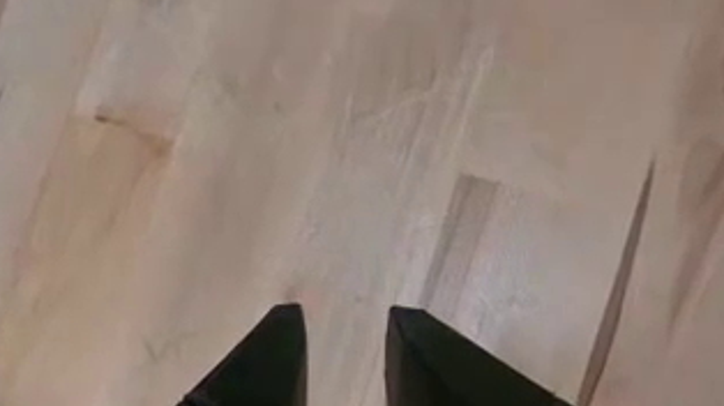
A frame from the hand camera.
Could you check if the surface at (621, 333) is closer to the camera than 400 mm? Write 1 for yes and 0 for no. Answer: 1
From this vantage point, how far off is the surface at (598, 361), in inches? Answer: 7.2 in
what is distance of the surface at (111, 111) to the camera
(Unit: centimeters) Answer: 23.9 cm
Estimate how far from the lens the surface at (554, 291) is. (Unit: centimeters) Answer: 18.9 cm
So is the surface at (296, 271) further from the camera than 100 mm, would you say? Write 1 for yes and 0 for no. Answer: 1
